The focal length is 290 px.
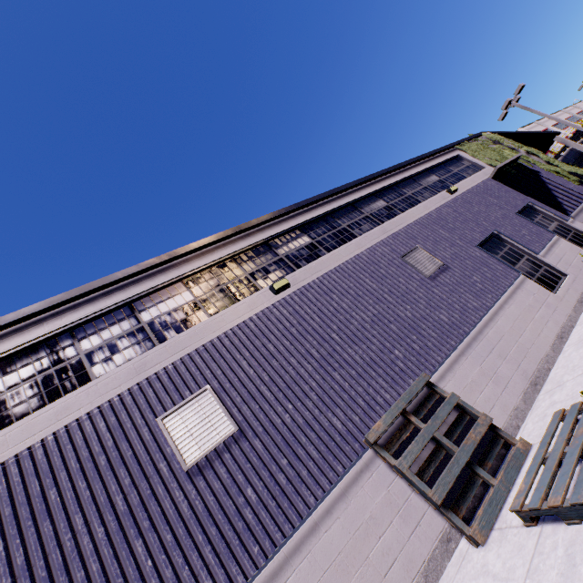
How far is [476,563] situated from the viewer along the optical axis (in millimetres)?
3795

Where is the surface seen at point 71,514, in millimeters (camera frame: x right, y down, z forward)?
(-3081, 3119, 4082)

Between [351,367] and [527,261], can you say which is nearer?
[351,367]

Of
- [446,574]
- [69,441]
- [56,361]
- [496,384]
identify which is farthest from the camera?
[496,384]

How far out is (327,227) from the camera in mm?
9398

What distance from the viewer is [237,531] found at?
13.8 feet

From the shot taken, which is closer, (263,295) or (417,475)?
(417,475)

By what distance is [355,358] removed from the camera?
627cm

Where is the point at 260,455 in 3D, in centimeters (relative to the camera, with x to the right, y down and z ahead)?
(-52, 272, 485)

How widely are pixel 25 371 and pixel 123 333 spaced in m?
1.66

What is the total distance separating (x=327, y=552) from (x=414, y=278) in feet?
21.0

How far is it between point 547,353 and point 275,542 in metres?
7.29

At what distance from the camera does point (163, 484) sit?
4.43 m

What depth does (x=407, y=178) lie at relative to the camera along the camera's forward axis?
12.2 m

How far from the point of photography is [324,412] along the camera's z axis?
544 centimetres

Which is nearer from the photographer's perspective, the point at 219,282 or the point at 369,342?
the point at 369,342

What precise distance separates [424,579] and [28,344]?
7705 mm

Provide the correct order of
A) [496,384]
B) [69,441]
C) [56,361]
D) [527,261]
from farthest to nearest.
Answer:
[527,261], [496,384], [56,361], [69,441]

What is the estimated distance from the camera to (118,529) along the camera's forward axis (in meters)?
4.04

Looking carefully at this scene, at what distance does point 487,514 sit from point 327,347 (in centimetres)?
356

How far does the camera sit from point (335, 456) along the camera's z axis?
196 inches

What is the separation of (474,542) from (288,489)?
266 centimetres

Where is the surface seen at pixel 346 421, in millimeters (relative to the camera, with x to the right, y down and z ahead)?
(1018, 2399, 5387)
